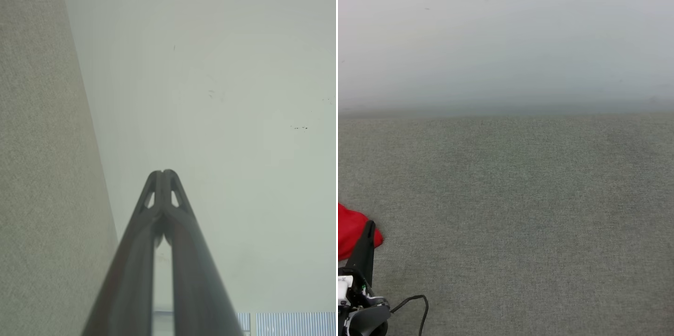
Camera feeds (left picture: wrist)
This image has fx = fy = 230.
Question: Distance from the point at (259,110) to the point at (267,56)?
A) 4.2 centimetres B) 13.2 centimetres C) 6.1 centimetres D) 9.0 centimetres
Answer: B

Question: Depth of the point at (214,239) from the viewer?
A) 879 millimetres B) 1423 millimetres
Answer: A

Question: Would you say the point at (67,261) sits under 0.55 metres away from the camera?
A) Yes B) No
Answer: A

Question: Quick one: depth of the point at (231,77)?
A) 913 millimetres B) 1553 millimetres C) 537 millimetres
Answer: C

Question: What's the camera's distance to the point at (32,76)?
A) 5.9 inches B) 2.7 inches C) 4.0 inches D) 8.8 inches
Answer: D

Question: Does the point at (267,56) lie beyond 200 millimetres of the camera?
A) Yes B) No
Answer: A

